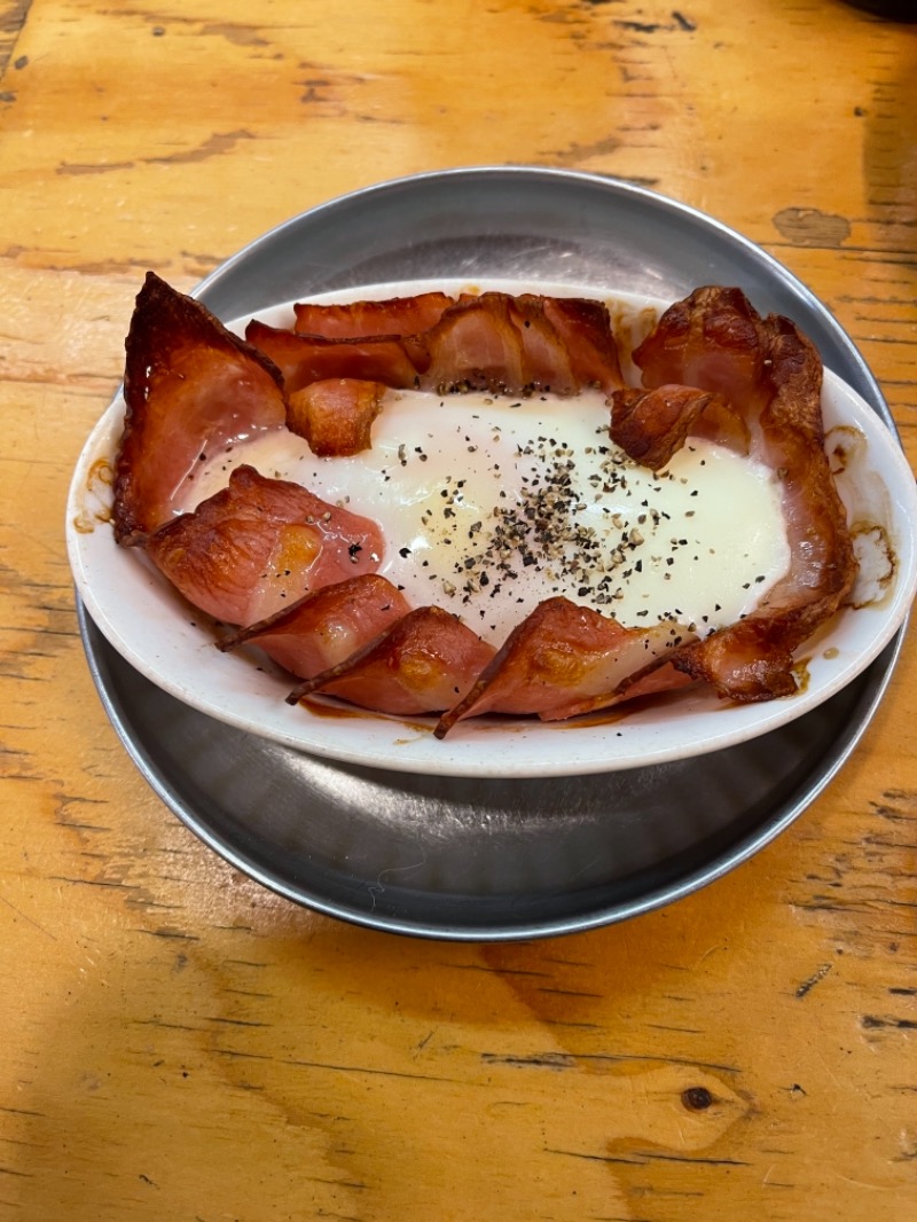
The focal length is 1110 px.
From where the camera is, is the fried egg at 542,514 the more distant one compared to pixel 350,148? no
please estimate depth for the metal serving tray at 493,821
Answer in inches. 10.2 in
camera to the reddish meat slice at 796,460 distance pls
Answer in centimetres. 25.0 cm
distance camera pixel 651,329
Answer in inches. 10.5 in
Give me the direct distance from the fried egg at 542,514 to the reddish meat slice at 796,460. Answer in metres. 0.058 m
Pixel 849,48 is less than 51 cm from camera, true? yes
